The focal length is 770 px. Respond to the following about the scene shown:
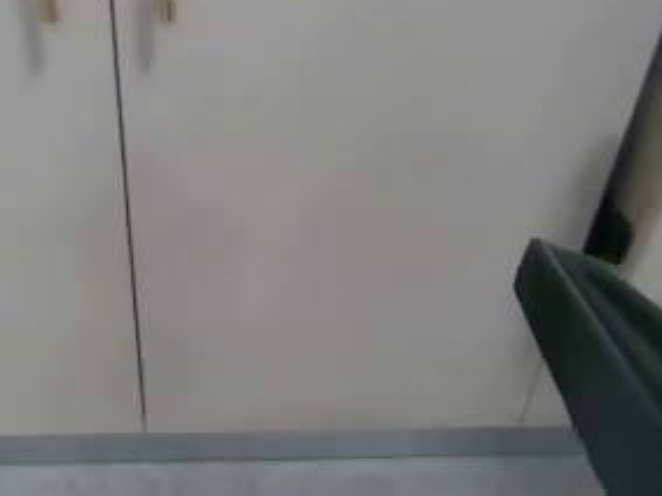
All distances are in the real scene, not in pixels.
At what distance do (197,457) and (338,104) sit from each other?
1.572 ft

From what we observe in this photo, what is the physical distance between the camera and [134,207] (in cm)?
59.9

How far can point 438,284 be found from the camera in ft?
2.29

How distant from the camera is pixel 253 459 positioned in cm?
87.8

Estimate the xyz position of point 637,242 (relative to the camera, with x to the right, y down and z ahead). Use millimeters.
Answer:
(251, -3, 702)

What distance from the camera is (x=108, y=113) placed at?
0.55 metres

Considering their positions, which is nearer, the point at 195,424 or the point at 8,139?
the point at 8,139

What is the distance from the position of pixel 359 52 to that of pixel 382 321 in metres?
0.26

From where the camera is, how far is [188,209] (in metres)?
0.61

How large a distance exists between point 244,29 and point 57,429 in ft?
1.48

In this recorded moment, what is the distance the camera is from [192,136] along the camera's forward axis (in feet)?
1.88

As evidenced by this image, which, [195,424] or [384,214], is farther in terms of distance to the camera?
[195,424]

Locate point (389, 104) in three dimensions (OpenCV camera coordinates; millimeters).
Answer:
(38, -104, 584)

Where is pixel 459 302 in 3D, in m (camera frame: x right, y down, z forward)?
(0.110, 0.050, 0.714)

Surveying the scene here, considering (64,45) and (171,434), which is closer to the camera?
(64,45)

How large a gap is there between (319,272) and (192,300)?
0.11m

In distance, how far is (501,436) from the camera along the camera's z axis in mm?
911

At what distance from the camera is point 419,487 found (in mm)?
876

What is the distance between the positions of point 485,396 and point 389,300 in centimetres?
17.2

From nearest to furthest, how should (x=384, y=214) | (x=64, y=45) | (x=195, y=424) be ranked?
1. (x=64, y=45)
2. (x=384, y=214)
3. (x=195, y=424)

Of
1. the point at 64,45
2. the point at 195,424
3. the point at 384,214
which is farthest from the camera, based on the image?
the point at 195,424

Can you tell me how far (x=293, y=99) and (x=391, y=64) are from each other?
0.237ft

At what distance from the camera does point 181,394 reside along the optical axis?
73.5cm
